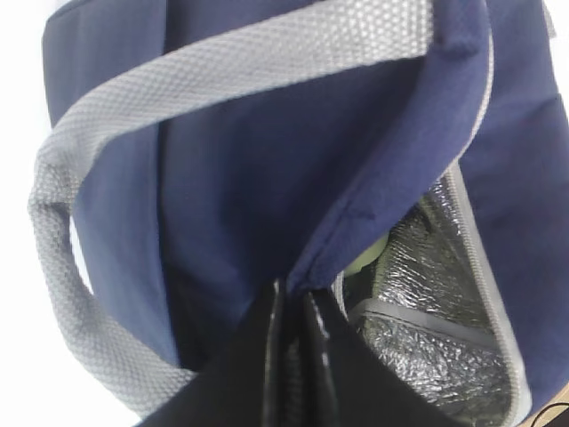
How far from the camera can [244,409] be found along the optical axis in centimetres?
6.4

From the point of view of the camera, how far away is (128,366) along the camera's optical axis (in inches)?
4.90

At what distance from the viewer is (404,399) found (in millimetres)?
67

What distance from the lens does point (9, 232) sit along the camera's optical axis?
0.810 ft

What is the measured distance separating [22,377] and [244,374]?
231mm

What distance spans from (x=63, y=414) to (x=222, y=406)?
24.1 centimetres

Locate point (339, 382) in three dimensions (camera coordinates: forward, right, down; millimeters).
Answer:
(72, 9, 30)

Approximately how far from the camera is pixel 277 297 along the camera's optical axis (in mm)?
103

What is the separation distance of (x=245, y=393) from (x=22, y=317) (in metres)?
0.230

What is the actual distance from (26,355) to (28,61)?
0.167 metres

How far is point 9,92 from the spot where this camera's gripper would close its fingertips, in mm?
225

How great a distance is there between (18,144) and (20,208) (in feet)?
0.120

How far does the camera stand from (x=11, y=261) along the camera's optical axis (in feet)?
0.809

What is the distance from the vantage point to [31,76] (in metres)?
0.255

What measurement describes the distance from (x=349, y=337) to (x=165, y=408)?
38 millimetres

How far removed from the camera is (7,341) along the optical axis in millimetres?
243

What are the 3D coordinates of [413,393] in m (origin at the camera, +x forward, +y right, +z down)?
(0.070, 0.021, 0.031)

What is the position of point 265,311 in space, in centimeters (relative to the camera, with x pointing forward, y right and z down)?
(9.8, -0.4, 2.5)

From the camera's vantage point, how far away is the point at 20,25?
10.02 inches
